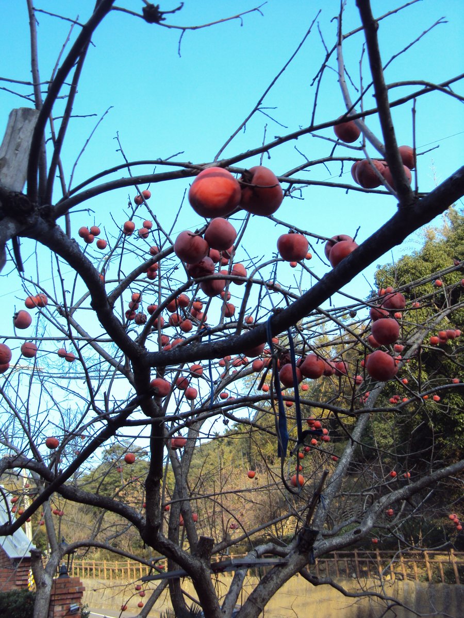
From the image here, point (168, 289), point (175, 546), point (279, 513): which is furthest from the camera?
point (279, 513)

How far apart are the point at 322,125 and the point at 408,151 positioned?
12.7 inches

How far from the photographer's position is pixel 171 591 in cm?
374

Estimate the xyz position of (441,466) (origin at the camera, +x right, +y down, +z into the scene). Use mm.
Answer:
(4437, 3335, 10297)

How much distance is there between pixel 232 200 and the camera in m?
1.29

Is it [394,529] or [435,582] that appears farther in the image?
[435,582]

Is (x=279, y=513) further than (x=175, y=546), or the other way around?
(x=279, y=513)

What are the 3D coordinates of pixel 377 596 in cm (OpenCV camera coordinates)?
(124, 244, 413)

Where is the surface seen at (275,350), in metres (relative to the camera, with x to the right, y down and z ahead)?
(0.20, 0.19, 2.24)

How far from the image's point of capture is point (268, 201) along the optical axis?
1.35m

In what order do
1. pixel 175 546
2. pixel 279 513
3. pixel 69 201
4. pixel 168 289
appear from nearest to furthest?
pixel 69 201 → pixel 175 546 → pixel 168 289 → pixel 279 513

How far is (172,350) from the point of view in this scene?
5.67 feet

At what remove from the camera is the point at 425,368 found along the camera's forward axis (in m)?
9.42

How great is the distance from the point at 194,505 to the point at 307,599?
9.58ft

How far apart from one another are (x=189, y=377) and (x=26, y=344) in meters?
1.16

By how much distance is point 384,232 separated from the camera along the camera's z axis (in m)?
1.06

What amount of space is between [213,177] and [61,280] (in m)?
1.36

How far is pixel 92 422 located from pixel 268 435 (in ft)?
27.3

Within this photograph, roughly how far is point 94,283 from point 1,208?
0.38 metres

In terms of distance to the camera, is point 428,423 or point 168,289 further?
point 428,423

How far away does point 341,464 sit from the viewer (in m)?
4.43

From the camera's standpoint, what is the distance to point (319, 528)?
4.14 meters

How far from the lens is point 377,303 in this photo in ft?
7.20
